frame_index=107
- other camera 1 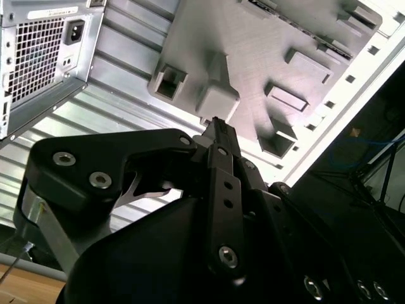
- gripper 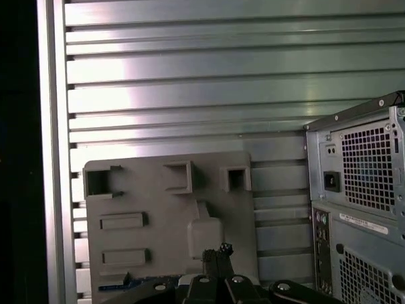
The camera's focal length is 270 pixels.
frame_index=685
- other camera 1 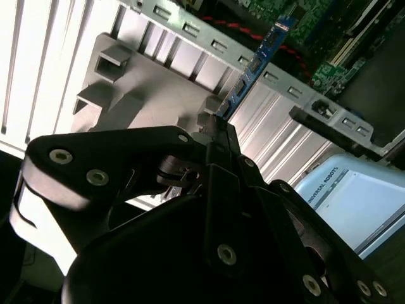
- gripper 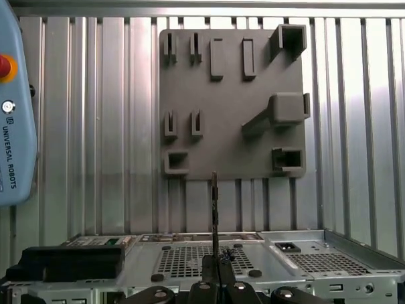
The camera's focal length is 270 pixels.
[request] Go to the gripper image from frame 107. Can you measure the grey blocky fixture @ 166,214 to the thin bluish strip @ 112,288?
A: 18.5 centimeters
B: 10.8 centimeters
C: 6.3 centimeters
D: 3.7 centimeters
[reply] B
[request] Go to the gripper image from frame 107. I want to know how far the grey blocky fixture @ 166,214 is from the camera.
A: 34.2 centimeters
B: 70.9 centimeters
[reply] A
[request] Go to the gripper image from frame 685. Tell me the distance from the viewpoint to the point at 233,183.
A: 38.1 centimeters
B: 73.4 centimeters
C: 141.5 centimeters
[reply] A
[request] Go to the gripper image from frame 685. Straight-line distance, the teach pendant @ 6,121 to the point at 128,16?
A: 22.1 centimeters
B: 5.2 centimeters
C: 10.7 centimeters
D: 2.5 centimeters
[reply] A
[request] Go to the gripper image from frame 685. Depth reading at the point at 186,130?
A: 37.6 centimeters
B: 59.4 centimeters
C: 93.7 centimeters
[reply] A
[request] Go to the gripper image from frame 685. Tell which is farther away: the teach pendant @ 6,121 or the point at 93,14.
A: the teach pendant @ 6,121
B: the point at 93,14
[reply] B
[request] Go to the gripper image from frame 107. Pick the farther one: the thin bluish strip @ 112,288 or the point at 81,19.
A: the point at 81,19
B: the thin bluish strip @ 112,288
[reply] A
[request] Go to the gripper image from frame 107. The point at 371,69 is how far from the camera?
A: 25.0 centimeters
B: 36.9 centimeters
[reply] B
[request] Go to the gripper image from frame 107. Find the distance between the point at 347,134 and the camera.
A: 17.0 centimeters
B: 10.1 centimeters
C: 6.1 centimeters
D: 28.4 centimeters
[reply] D
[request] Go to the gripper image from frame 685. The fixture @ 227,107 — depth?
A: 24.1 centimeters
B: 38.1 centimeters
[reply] B
